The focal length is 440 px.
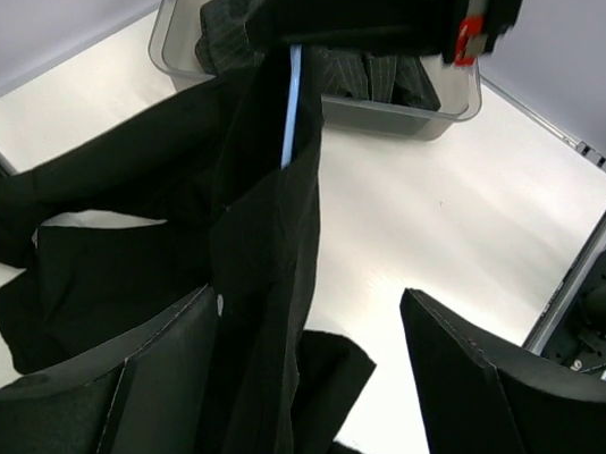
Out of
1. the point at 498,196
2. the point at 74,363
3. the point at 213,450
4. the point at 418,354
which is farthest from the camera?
the point at 498,196

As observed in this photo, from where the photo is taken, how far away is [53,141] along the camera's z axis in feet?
1.869

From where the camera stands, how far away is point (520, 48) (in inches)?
28.19

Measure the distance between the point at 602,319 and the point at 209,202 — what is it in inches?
19.00

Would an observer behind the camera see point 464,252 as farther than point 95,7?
No

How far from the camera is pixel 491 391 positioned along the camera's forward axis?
0.245 feet

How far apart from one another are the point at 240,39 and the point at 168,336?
1.910 feet

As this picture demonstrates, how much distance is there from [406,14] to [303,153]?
68mm

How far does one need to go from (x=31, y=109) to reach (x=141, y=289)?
310mm

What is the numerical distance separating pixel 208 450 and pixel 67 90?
0.495 m

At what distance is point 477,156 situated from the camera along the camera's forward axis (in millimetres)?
646

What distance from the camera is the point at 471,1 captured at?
0.151 metres

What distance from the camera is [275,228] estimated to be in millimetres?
175

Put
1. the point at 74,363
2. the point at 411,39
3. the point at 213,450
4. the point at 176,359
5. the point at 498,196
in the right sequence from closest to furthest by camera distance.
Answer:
the point at 74,363 < the point at 176,359 < the point at 411,39 < the point at 213,450 < the point at 498,196

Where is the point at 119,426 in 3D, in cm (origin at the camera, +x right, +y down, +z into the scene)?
(-3.1, 3.4, 7.5)

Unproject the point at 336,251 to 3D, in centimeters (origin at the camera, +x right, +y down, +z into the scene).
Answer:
(4.2, 3.1, 55.0)

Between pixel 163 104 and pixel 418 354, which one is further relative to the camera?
pixel 163 104

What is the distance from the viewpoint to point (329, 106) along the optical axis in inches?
22.03

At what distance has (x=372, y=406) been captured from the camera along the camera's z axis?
473mm

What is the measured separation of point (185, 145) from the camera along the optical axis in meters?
0.465

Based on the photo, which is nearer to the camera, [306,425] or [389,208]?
[306,425]

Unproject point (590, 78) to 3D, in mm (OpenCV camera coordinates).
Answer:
(447, -230, 675)

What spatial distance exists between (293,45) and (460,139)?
52.3 centimetres
